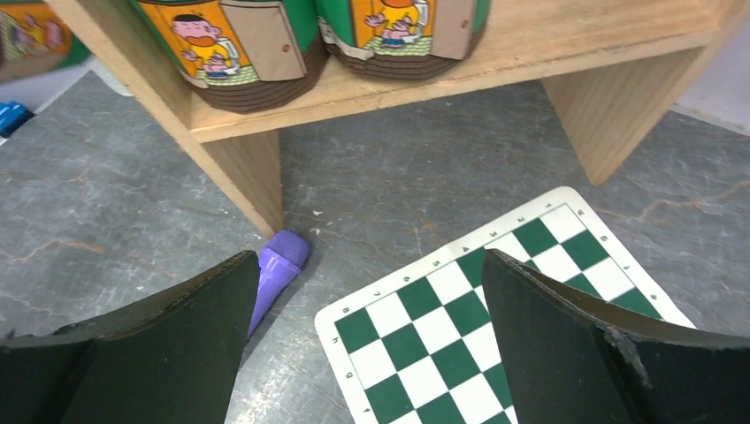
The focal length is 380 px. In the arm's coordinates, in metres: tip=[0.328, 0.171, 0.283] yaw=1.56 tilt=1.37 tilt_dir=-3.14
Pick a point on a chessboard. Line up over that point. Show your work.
Chessboard: at (407, 336)
Spot straight below the gripper: (397, 354)
Error right in the image ≈ 0.011 m
Error up in the image ≈ 0.018 m
Image right, in the arm's axes = (cos(yaw), sin(yaw)) = (cos(1.56), sin(1.56)) = (0.011, 1.000)
Image up, in the arm's axes = (-sin(yaw), cos(yaw)) = (-1.000, 0.011)
Move = error right × image right + error up × image up = 0.011 × (0.011, 1.000) + 0.018 × (-1.000, 0.011) = (-0.018, 0.011) m
New position = tip + move = (0.328, 0.171) + (-0.018, 0.011) = (0.310, 0.182) m
Length of the move = √((-0.018)² + 0.011²) = 0.021 m
Lined up already (within 0.02 m)? 0.021 ≥ 0.02, so no
